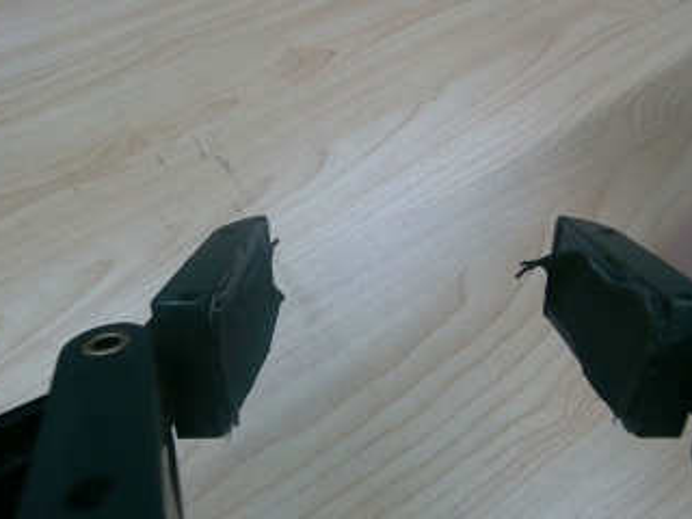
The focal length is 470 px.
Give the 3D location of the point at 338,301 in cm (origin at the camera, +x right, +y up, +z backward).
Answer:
(-0.3, -1.9, -21.2)

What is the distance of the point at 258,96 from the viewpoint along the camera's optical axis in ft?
0.877

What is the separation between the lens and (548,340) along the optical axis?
0.663 feet

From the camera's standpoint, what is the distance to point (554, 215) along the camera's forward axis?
0.231 m

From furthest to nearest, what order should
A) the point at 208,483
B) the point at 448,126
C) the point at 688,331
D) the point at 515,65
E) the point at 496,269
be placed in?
the point at 515,65
the point at 448,126
the point at 496,269
the point at 208,483
the point at 688,331

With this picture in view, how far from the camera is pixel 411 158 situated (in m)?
0.247

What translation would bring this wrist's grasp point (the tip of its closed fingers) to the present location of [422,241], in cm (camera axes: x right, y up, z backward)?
(2.0, 1.1, -11.5)

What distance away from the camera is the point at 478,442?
0.604 feet

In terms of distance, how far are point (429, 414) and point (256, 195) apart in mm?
132

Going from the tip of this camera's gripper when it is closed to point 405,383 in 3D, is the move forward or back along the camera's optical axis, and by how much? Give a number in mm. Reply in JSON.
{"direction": "forward", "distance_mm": 84}

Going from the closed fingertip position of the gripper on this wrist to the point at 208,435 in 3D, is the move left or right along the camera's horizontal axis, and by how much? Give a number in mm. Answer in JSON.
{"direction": "left", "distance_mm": 41}

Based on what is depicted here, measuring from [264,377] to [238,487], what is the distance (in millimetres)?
42

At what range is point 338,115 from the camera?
0.261m

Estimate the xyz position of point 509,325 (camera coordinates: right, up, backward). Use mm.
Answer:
(73, -30, -206)

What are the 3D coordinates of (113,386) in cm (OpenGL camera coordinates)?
(-3.1, -1.7, -6.5)

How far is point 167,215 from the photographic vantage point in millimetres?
233

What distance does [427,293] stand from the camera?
0.213m

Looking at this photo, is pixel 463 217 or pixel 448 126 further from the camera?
pixel 448 126

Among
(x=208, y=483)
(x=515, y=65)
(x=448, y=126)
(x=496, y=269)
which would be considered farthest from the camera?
(x=515, y=65)

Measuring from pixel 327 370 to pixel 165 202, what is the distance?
0.117 meters

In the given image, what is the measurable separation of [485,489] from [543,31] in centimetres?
27.3

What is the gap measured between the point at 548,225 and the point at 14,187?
0.265 meters

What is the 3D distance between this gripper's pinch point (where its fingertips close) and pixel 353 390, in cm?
10.0

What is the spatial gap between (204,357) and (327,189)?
170mm

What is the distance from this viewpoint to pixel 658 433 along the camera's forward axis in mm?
76

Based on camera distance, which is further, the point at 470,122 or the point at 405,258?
the point at 470,122

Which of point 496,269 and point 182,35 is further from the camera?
point 182,35
